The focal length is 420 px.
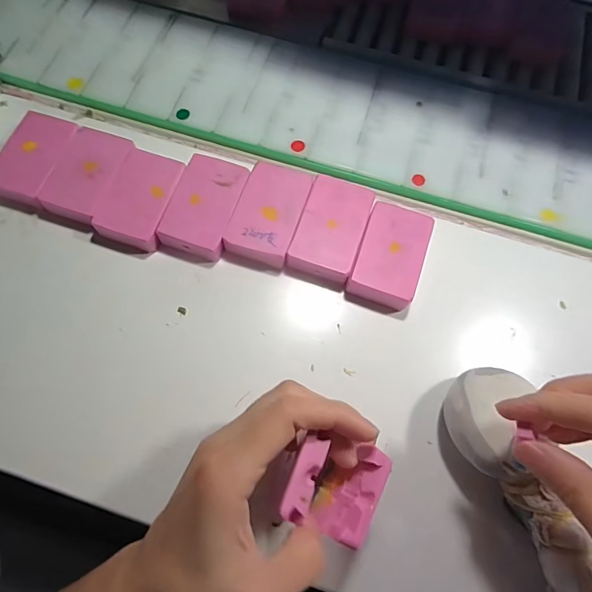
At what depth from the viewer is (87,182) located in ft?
0.954

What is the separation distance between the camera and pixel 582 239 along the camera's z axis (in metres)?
0.309

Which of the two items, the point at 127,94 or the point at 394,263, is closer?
the point at 394,263

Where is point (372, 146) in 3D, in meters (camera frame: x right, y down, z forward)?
(0.059, -0.116, 0.326)

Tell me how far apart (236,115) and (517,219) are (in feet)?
0.747

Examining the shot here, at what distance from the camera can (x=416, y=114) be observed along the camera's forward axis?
339mm

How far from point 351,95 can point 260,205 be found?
0.440ft

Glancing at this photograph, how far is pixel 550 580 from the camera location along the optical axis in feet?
0.707

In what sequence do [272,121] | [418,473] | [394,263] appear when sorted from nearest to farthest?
[418,473]
[394,263]
[272,121]

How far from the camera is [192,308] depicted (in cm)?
28.2

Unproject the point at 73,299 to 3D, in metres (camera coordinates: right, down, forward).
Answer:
(-0.151, 0.002, 0.279)

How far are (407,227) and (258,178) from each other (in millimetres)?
111

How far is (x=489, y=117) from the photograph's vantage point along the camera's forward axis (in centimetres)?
34.1

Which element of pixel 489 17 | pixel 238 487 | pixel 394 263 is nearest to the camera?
pixel 238 487

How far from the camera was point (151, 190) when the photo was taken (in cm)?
28.7

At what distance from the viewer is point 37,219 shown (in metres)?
0.299

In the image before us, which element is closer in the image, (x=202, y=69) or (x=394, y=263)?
(x=394, y=263)

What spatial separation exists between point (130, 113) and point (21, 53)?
111 millimetres

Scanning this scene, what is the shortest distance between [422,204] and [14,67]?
34.7 cm

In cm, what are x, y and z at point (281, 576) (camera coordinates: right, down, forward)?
(-0.6, 10.9, 16.1)

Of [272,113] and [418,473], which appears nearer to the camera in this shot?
[418,473]

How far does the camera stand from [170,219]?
284 millimetres

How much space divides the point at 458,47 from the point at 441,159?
0.127 m
